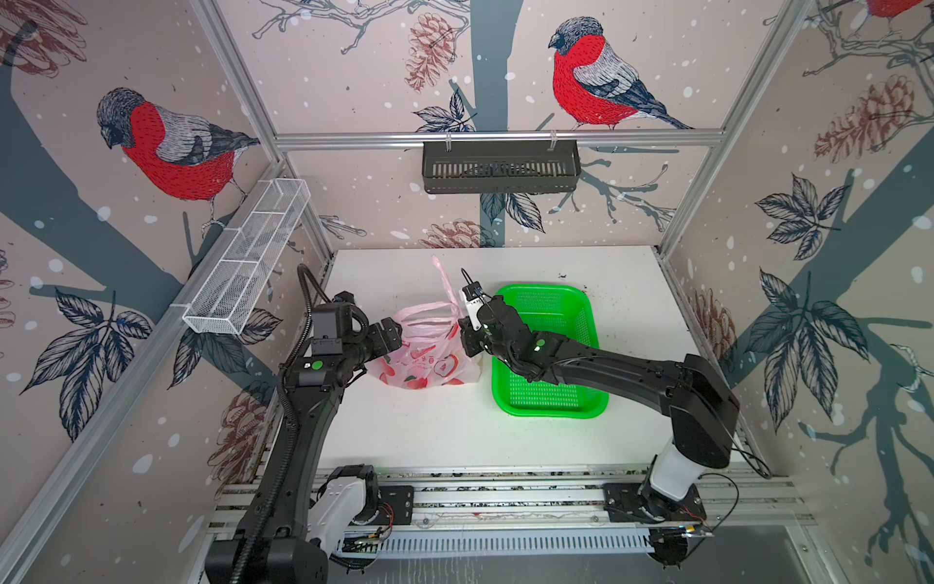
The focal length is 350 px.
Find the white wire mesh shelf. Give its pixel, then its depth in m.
(246, 254), 0.810 m
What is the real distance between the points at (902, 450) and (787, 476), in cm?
28.3
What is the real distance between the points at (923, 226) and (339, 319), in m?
0.909
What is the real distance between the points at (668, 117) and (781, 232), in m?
0.406
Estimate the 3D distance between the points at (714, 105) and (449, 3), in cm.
71.1
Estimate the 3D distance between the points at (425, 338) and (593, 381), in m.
0.405
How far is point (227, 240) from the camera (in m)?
0.766
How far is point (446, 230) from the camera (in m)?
1.248
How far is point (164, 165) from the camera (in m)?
0.659
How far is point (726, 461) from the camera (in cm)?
44.9
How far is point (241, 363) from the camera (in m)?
0.849
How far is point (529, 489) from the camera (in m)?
0.776
